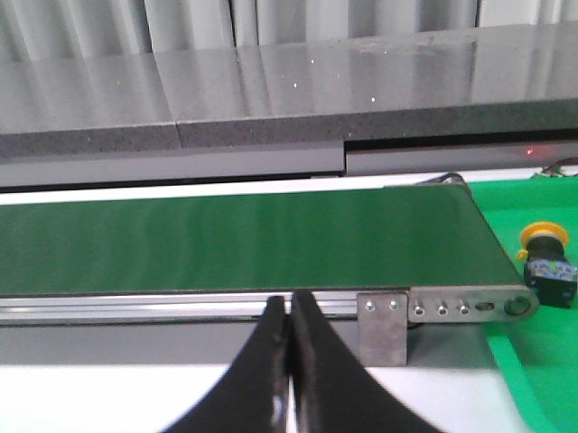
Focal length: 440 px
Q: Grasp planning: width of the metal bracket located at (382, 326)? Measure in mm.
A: 31 mm
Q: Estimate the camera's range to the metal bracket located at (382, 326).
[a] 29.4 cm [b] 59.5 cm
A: a
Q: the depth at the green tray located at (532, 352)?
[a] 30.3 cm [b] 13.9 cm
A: a
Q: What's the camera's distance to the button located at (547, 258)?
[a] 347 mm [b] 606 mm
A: a
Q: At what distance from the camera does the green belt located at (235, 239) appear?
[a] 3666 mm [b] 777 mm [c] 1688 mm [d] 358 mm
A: d
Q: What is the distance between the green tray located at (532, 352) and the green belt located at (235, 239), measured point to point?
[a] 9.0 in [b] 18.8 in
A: a
